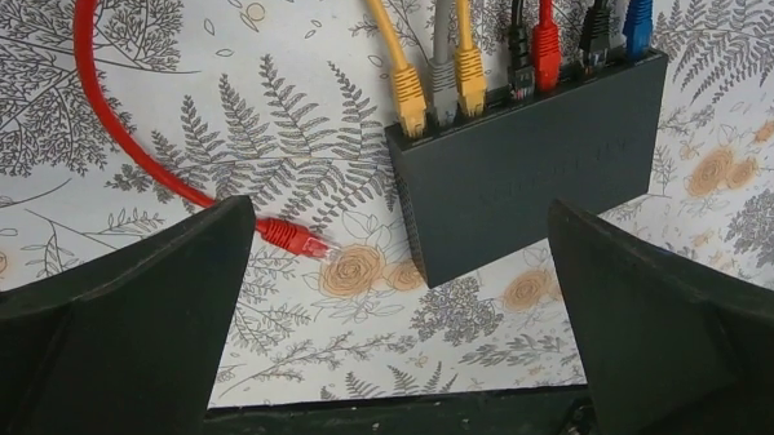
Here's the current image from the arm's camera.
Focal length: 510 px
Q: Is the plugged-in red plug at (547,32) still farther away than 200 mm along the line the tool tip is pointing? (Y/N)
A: N
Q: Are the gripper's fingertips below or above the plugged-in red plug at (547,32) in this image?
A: The gripper's fingertips appear below the plugged-in red plug at (547,32) in the image.
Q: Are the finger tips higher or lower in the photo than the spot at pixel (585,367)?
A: The finger tips are higher in the photo.
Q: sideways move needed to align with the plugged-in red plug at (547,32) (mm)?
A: Taken left-right from the claw, the plugged-in red plug at (547,32) is located 70 mm right.
